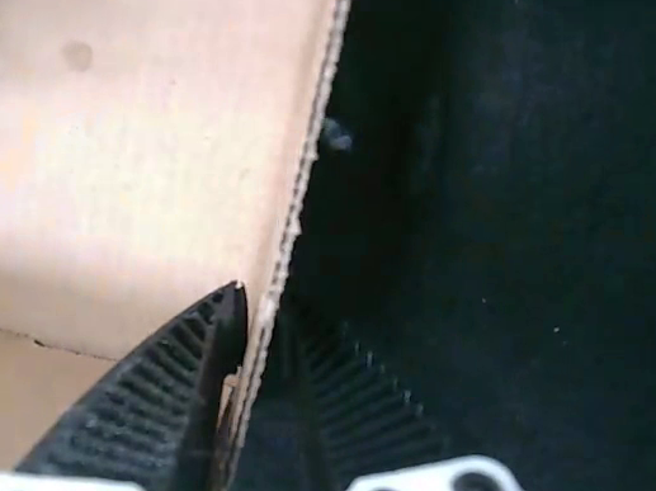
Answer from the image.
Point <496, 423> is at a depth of 14.6 centimeters.
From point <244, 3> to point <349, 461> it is 9.7 centimeters.
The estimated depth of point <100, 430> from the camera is 8.9 centimeters.
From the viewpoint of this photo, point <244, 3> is 12.7 centimeters away.
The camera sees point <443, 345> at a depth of 14.2 centimeters.
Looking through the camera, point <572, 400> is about 14.5 centimeters away.
